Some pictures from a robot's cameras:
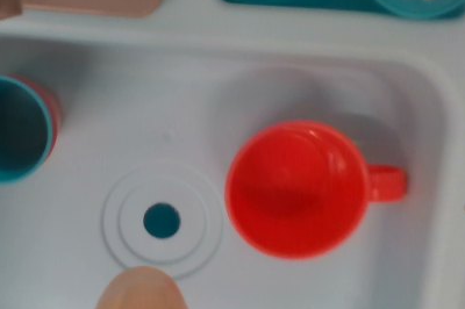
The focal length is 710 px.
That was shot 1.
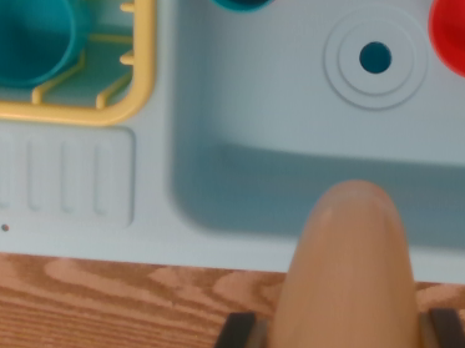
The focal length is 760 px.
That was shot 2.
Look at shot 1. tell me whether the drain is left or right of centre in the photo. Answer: left
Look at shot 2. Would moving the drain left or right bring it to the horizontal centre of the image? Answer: left
